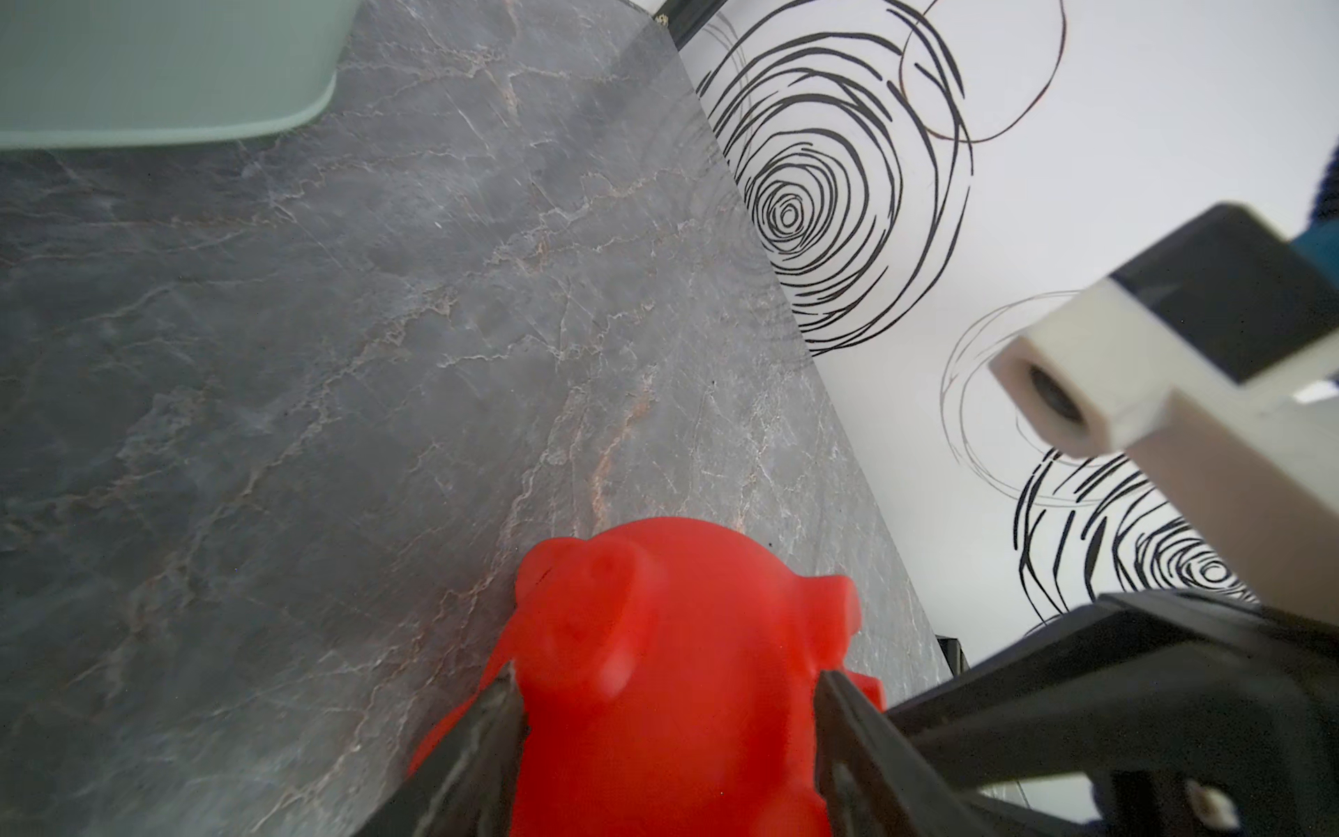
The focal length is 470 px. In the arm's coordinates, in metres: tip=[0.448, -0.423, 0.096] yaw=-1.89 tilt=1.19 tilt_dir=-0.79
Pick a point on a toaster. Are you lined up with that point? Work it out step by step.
Toaster: pixel (146, 72)
Going straight down, the gripper lands at: (665, 688)
Error right in the image ≈ -0.115 m
Error up in the image ≈ 0.108 m
Image right, in the arm's axes = (cos(yaw), sin(yaw)) = (cos(-1.89), sin(-1.89)) = (-0.314, -0.949)
Image up, in the arm's axes = (-sin(yaw), cos(yaw)) = (0.949, -0.314)
Move = error right × image right + error up × image up = -0.115 × (-0.314, -0.949) + 0.108 × (0.949, -0.314) = (0.139, 0.075) m
Goal = tip + move = (0.448, -0.423) + (0.139, 0.075) = (0.587, -0.348) m
Distance to move = √(0.139² + 0.075²) = 0.158 m
Lined up (within 0.02 m)? 0.158 ≥ 0.02, so no
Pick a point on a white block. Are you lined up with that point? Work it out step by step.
White block: pixel (1072, 375)
Going straight down, the gripper lands at: (665, 688)
Error right in the image ≈ 0.041 m
Error up in the image ≈ 0.055 m
Image right, in the arm's axes = (cos(yaw), sin(yaw)) = (cos(-1.89), sin(-1.89)) = (-0.314, -0.949)
Image up, in the arm's axes = (-sin(yaw), cos(yaw)) = (0.949, -0.314)
Move = error right × image right + error up × image up = 0.041 × (-0.314, -0.949) + 0.055 × (0.949, -0.314) = (0.039, -0.056) m
Goal = tip + move = (0.448, -0.423) + (0.039, -0.056) = (0.487, -0.479) m
Distance to move = √(0.039² + (-0.056)²) = 0.068 m
Lined up (within 0.02 m)? 0.068 ≥ 0.02, so no
